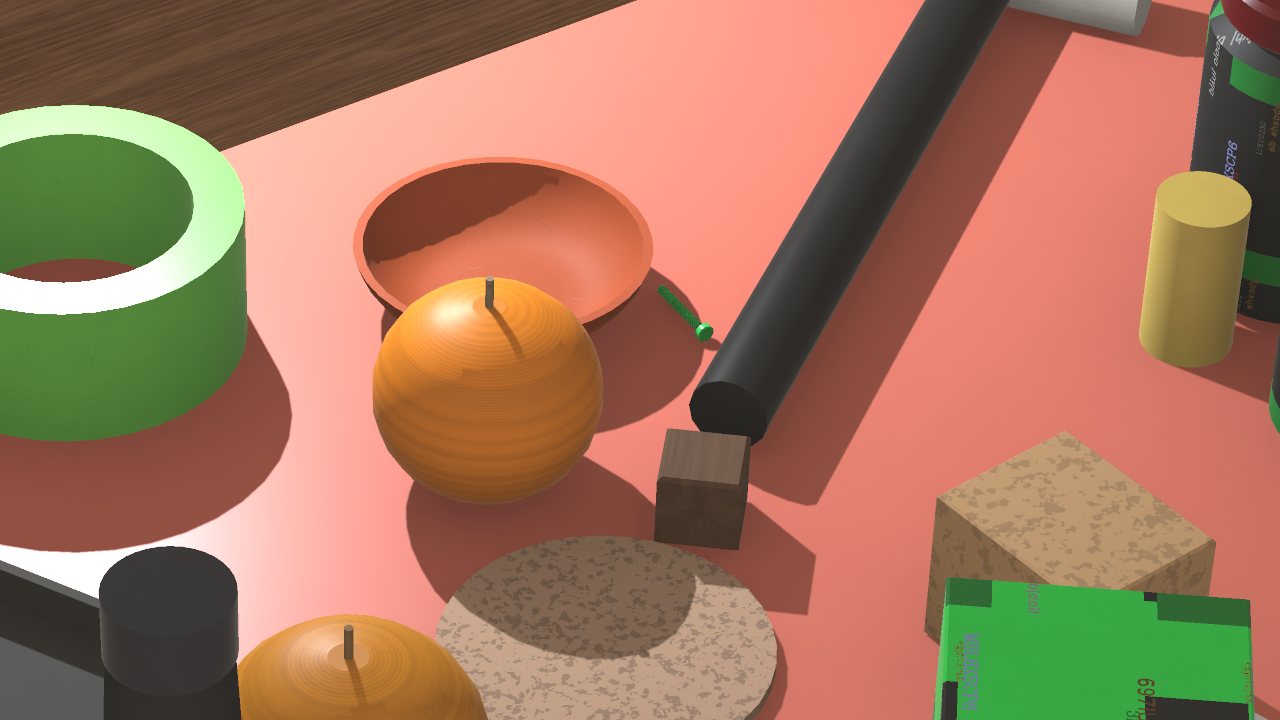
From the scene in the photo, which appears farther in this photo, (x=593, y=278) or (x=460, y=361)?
(x=593, y=278)

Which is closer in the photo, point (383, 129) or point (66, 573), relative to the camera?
point (66, 573)

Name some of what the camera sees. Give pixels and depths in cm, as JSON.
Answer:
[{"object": "bolt", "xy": [700, 328], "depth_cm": 149.9}, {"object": "cylinder", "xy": [1194, 268], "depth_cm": 147.7}]

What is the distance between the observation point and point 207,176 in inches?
58.26

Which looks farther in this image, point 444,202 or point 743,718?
point 444,202

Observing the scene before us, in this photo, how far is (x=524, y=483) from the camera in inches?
55.56

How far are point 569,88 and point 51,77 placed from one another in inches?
57.94

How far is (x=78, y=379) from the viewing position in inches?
56.65

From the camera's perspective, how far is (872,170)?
1535mm

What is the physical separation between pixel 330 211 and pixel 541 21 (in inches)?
61.59

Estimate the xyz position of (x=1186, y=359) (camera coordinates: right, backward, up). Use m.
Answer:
(0.169, -1.498, 0.000)

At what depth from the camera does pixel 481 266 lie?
1.522 metres

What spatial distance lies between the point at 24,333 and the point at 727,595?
0.727ft

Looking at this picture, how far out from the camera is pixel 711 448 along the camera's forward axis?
4.663 feet

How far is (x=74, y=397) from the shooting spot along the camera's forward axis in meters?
1.443

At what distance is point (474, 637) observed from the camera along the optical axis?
1383mm

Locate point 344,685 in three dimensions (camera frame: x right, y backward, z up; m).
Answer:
(-0.077, -1.267, -0.085)
